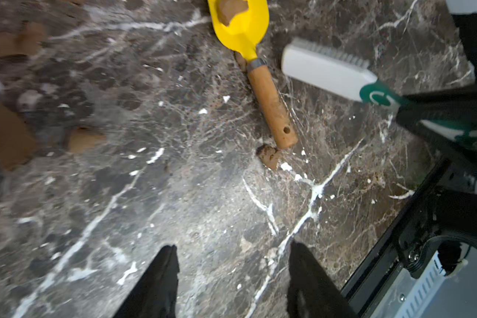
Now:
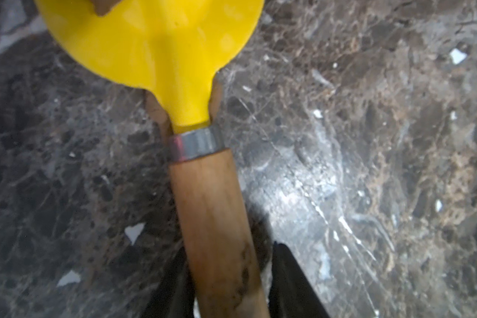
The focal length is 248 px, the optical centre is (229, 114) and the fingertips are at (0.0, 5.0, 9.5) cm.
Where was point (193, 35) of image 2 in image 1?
[249, 33]
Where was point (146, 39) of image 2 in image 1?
[237, 34]
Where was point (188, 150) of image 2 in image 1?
[254, 65]
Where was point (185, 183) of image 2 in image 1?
[253, 74]
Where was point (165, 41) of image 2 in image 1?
[242, 35]
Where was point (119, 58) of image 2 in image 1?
[230, 40]
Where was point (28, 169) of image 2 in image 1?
[194, 67]
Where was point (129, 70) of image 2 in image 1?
[233, 44]
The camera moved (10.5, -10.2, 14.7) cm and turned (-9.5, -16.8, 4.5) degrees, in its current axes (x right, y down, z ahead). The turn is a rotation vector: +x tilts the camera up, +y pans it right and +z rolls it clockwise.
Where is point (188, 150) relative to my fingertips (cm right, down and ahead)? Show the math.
Match in image 1: (254, 65)
Lens distortion: small
Corrected for the turn = (254, 65) rotated by (9.5, 16.8, -4.5) degrees = (329, 9)
Parallax in x = 329 - 188 = 141 px
Pixels from centre = 329 - 229 = 100 px
Depth = (focal length * move right - pixels from centre * move ahead) / parallax = (248 * 10.5 - 100 * 14.7) / 141 = (2604 - 1470) / 141 = 1134 / 141 = 8.0 cm
Right of the camera = (x - centre x) * depth / focal length = (188 - 229) * 8.0 / 248 = -1.3 cm
Down from the camera = (y - centre y) * depth / focal length = (150 - 114) * 8.0 / 248 = 1.2 cm
Offset = (right, down, depth) - fingertips = (-1.3, 1.2, 8.0) - (0.0, 5.0, 9.5) = (-1.3, -3.8, -1.5) cm
If I closed now, would that point be between the fingertips? no
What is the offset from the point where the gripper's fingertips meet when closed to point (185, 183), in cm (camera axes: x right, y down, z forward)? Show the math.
Match in image 1: (253, 74)
Lens distortion: small, but non-square pixels can throw off triangulation
Depth by eye ≈ 7.7 cm
Right of the camera ≈ -1.4 cm
Down from the camera ≈ 2.0 cm
Offset = (right, down, depth) - fingertips = (-1.4, 2.0, 7.7) - (0.0, 5.0, 9.5) = (-1.4, -3.0, -1.8) cm
If I closed now, would that point be between the fingertips? no
